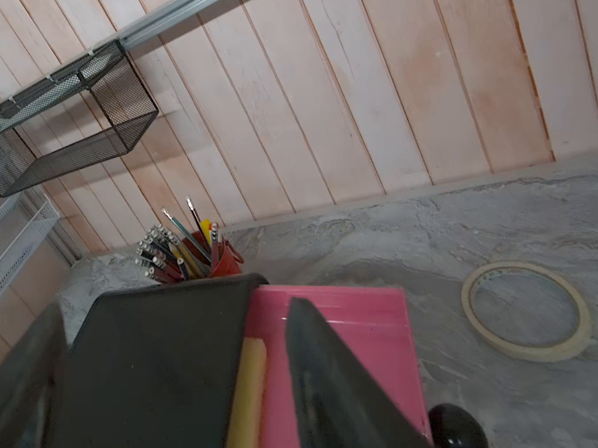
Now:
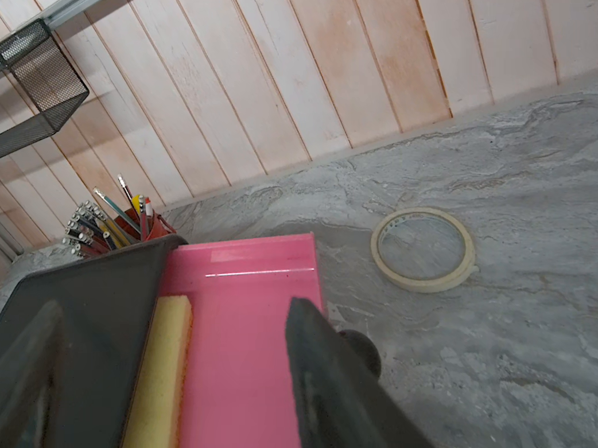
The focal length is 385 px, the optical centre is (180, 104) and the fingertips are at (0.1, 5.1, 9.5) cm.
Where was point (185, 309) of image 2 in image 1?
[261, 351]
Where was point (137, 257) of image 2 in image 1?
[219, 293]
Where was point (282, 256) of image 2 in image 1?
[367, 308]
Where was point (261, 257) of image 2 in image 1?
[344, 307]
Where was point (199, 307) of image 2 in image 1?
[275, 350]
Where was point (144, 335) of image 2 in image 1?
[233, 378]
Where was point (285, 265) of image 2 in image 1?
[370, 318]
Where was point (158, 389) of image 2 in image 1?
[243, 436]
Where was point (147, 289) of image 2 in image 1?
[233, 329]
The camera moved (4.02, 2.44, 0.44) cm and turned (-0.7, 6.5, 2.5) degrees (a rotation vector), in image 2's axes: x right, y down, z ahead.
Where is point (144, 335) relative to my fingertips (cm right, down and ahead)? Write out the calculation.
Match in image 1: (233, 378)
Lens distortion: small
With the camera's turn undone = (233, 378) rotated by (0.7, -6.5, -2.5) degrees = (200, 367)
Parallax in x = 200 - 144 = 56 px
Pixels from centre = 200 - 180 = 20 px
Depth = (focal length * move right - pixels from centre * move ahead) / parallax = (385 * 4.02 - 20 * 0.44) / 56 = (1547.7 - 8.8) / 56 = 1538.9 / 56 = 27.5 cm
Right of the camera ~ -2.6 cm
Down from the camera ~ 15.4 cm
Offset = (right, down, depth) - fingertips = (-2.6, 15.4, 27.5) - (0.1, 5.1, 9.5) = (-2.7, 10.3, 18.0) cm
Between the fingers? no
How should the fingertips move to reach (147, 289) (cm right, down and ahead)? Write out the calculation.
Match in image 1: (233, 329)
Lens distortion: small
With the camera's turn undone = (233, 329) rotated by (0.7, -6.5, -2.5) degrees = (198, 319)
Parallax in x = 198 - 147 = 51 px
Pixels from centre = 198 - 180 = 18 px
Depth = (focal length * move right - pixels from centre * move ahead) / parallax = (385 * 4.02 - 18 * 0.44) / 51 = (1547.7 - 7.92) / 51 = 1539.78 / 51 = 30.2 cm
Right of the camera ~ -2.6 cm
Down from the camera ~ 13.6 cm
Offset = (right, down, depth) - fingertips = (-2.6, 13.6, 30.2) - (0.1, 5.1, 9.5) = (-2.7, 8.5, 20.7) cm
Between the fingers? no
